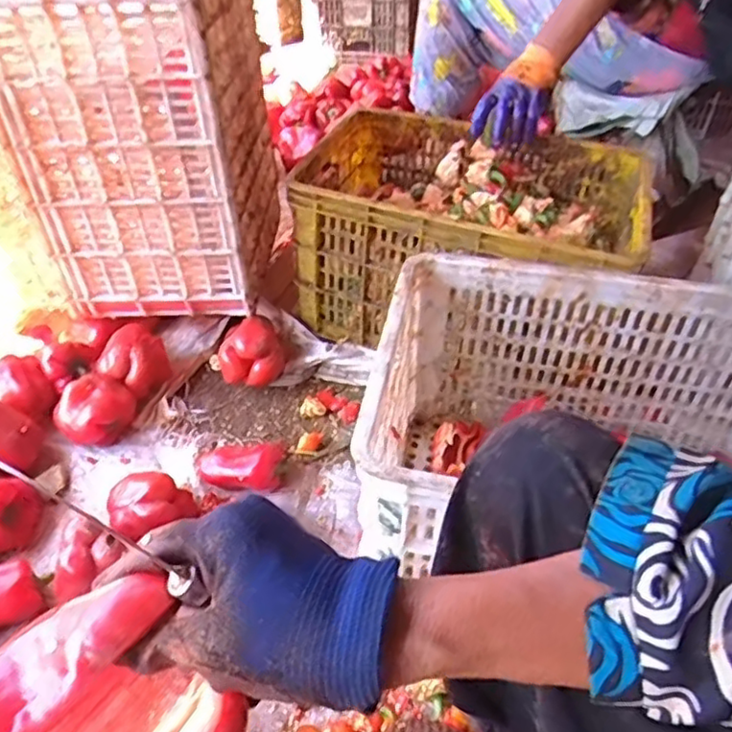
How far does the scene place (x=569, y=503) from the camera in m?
0.33

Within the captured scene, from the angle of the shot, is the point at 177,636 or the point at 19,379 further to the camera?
the point at 19,379

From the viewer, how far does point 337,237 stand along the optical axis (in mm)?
966

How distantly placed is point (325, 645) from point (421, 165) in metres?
1.09

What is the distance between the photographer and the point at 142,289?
99.3 centimetres

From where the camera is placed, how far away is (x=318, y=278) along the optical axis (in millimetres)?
1016

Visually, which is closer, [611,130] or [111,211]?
[111,211]

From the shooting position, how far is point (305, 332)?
3.533ft

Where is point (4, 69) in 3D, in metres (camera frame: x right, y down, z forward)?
(-0.445, -0.365, 0.804)

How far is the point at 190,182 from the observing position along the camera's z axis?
0.89m

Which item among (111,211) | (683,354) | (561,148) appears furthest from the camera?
(561,148)

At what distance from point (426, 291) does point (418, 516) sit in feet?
1.08

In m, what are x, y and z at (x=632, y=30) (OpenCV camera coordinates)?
(0.468, -0.589, 1.146)

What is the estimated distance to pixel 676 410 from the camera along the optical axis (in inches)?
34.84

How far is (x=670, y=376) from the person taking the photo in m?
0.85

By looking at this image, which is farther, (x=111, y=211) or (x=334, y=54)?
(x=334, y=54)

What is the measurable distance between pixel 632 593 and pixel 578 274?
1.851 feet

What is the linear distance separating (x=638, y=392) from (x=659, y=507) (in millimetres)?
643

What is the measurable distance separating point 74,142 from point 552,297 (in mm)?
655

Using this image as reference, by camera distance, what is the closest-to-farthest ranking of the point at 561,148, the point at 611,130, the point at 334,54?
1. the point at 561,148
2. the point at 611,130
3. the point at 334,54

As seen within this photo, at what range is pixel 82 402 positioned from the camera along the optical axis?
36.24 inches

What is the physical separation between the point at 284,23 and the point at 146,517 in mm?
2098

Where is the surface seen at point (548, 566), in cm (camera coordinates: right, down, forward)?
(8.1, 8.9, 28.5)
